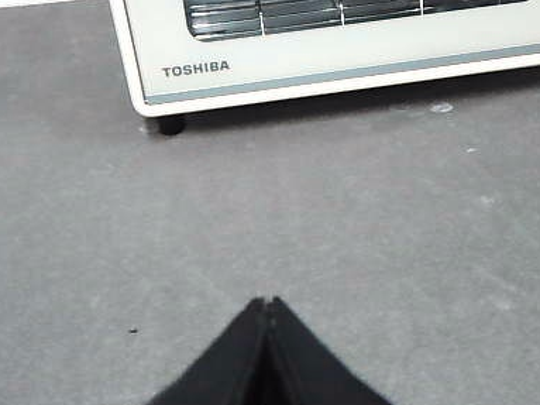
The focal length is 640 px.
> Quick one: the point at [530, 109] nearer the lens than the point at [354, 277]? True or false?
False.
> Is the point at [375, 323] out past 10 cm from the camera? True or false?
True.
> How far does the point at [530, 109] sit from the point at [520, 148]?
Looks like 5.1 cm.
